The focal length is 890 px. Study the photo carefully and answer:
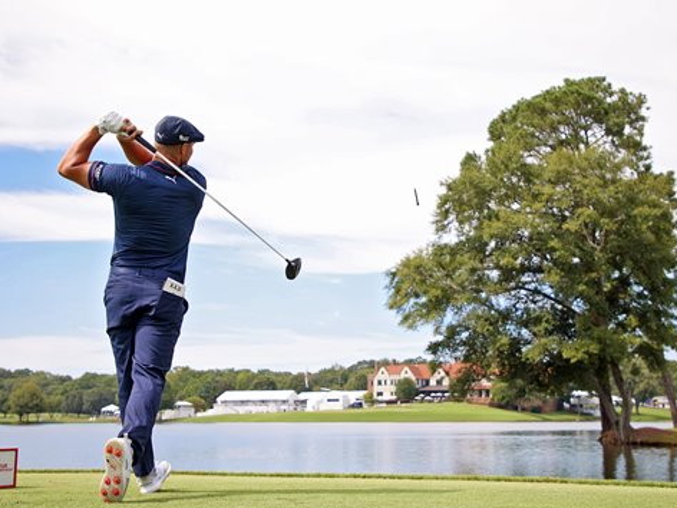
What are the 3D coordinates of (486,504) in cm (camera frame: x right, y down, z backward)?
(103, 173, -611)

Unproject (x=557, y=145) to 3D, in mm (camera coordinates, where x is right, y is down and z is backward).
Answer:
(10557, -5225, -42795)

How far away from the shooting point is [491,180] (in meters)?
39.4

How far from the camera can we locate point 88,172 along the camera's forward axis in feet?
21.4

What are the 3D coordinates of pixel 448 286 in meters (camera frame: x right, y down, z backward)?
(4.88, 1.44, -39.38)

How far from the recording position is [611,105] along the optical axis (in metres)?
43.1

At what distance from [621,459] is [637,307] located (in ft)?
33.6

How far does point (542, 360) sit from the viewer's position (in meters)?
40.3

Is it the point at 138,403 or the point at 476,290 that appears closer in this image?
the point at 138,403

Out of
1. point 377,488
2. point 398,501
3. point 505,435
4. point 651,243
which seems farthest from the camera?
point 505,435

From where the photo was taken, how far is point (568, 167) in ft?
124

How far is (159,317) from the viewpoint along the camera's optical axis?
6.58 metres

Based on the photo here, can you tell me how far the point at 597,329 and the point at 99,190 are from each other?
3267 cm

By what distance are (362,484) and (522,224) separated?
29777mm

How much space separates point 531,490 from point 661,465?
72.0 ft

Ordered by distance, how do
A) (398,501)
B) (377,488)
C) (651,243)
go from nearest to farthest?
1. (398,501)
2. (377,488)
3. (651,243)

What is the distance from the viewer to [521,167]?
3991cm

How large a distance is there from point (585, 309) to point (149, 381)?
3490cm

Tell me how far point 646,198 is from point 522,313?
7262 mm

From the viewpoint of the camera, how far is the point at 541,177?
3943 centimetres

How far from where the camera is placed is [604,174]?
125 ft

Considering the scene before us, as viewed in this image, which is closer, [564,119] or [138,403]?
[138,403]

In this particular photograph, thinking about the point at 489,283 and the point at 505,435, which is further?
the point at 505,435
